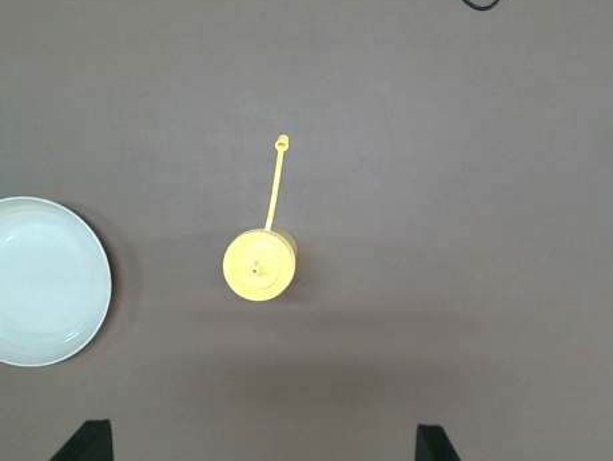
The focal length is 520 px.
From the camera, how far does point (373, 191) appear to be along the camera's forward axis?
0.61m

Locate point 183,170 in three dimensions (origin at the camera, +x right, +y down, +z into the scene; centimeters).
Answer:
(-14.4, -7.0, 60.9)

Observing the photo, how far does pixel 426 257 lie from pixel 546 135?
0.652 ft

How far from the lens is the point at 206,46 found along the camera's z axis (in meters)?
0.60

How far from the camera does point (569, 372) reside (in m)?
0.62

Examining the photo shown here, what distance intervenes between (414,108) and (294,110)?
0.14 meters

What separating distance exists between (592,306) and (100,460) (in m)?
0.62

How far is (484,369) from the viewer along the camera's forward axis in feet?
2.02

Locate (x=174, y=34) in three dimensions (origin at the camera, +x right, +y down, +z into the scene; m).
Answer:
(-0.153, -0.227, 0.604)

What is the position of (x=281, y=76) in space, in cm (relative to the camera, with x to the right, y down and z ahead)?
(-3.0, -17.8, 60.5)

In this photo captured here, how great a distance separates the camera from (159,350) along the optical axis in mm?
616

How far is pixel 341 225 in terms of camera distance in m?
0.61

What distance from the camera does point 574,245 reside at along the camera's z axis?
611mm

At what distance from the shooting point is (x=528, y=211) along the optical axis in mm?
610

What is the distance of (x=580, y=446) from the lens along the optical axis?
0.62 m

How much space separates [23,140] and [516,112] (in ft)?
1.90

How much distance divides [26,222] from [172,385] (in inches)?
10.21

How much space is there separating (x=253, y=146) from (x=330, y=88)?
11.2 centimetres
